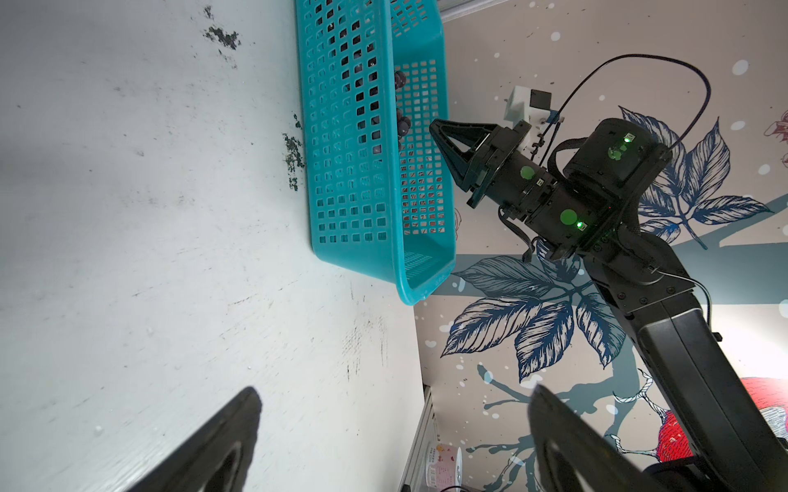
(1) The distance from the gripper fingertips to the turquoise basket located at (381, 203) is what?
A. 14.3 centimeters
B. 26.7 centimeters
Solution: A. 14.3 centimeters
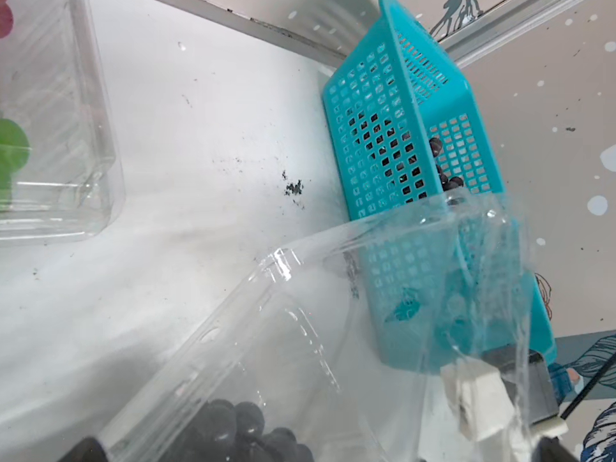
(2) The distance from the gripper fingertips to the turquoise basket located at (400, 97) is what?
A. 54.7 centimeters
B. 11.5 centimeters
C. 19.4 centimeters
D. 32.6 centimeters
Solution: D. 32.6 centimeters
